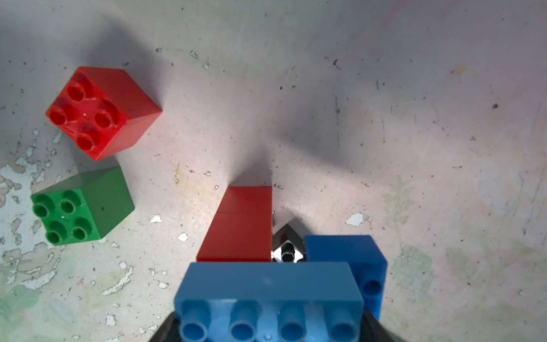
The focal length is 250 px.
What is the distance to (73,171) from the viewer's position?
0.578 ft

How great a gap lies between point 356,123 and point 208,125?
97mm

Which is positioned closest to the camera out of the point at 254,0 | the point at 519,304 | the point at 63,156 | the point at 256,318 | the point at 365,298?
the point at 256,318

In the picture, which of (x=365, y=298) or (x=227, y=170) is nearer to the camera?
(x=365, y=298)

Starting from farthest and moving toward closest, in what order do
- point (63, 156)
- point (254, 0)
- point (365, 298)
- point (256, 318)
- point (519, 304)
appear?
point (519, 304) → point (63, 156) → point (254, 0) → point (365, 298) → point (256, 318)

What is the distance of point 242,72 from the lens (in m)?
0.158

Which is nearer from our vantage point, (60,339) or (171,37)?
(171,37)

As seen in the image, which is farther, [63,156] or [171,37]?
[63,156]

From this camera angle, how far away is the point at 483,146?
6.77 inches

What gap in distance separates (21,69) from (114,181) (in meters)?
0.088

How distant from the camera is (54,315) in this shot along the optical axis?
21.3 cm

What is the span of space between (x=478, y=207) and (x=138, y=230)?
0.250 meters

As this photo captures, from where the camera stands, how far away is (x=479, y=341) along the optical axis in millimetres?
221

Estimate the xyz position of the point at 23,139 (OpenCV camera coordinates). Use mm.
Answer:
(-176, -21, 170)

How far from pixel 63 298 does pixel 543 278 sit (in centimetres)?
39.1

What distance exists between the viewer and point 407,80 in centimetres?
16.0

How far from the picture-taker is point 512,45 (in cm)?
15.5

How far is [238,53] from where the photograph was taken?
155 mm

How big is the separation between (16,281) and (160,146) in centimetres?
17.7

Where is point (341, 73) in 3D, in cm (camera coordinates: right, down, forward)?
(4.2, -5.6, 15.9)

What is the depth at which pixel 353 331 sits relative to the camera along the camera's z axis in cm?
7.6

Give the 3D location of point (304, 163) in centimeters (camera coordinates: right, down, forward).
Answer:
(2.1, -0.4, 17.5)

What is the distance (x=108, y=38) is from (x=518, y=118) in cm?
26.1
